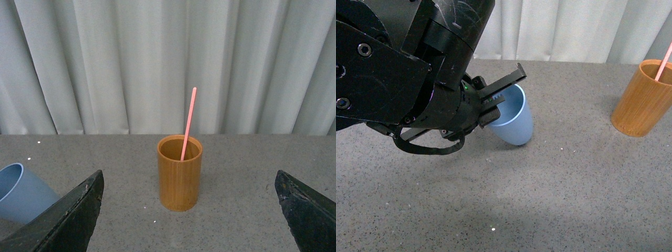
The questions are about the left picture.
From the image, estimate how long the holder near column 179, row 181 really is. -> 149 mm
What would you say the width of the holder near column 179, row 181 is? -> 76 mm
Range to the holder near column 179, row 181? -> 367 mm
